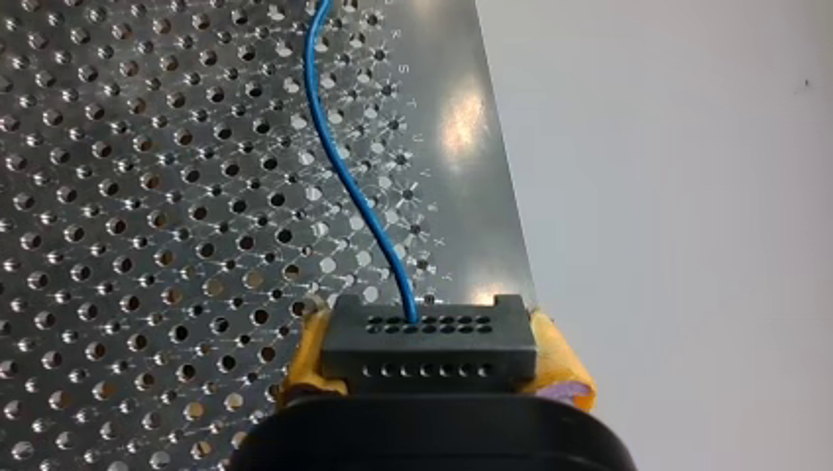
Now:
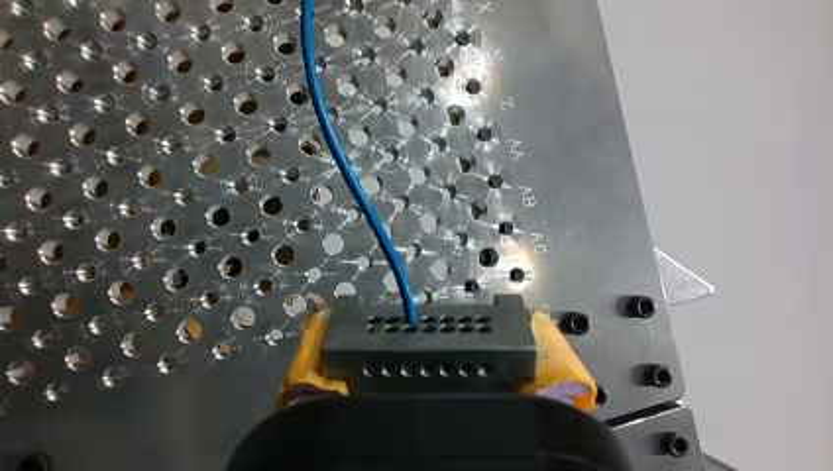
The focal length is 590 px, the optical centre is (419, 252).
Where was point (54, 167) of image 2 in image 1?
[115, 366]
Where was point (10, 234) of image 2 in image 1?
[80, 417]
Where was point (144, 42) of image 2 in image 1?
[186, 272]
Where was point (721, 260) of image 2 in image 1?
[621, 424]
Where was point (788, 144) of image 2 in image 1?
[675, 333]
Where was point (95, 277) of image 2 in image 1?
[141, 449]
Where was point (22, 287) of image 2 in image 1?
[87, 457]
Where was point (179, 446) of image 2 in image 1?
out of view
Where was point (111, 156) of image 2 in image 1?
[157, 357]
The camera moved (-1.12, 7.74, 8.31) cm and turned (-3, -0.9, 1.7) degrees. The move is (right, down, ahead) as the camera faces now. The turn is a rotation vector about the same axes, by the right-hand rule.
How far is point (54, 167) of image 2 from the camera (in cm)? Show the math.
Same point in image 1: (115, 366)
Lens distortion: small
Corrected for the turn = (115, 366) rotated by (3, 0.9, -1.7) degrees = (132, 342)
Disparity in y = 342 - 167 = 175 px
Pixels from centre = 342 - 252 = 90 px
Depth = (focal length × move down - pixels from centre × move ahead) / disparity = (590 × 7.74 - 90 × 8.31) / 175 = (4566.6 - 747.9) / 175 = 3818.7 / 175 = 21.8 cm
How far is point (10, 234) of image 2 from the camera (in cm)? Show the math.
Same point in image 1: (80, 417)
Lens distortion: small
Corrected for the turn = (80, 417) rotated by (3, 0.9, -1.7) degrees = (101, 392)
Disparity in y = 392 - 234 = 158 px
Pixels from centre = 392 - 252 = 140 px
Depth = (focal length × move down - pixels from centre × move ahead) / disparity = (590 × 7.74 - 140 × 8.31) / 158 = (4566.6 - 1163.4) / 158 = 3403.2 / 158 = 21.5 cm
